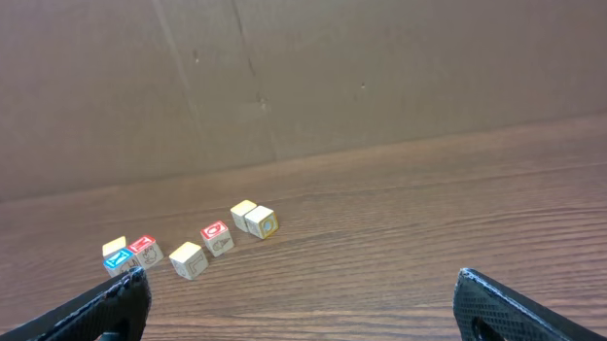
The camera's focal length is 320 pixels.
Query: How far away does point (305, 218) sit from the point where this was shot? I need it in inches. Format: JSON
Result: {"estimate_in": 17.8}
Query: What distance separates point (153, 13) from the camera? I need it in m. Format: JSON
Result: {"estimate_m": 0.555}
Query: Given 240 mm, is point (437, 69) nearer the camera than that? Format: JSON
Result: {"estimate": false}
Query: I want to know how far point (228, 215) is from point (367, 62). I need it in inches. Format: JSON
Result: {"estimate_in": 13.9}
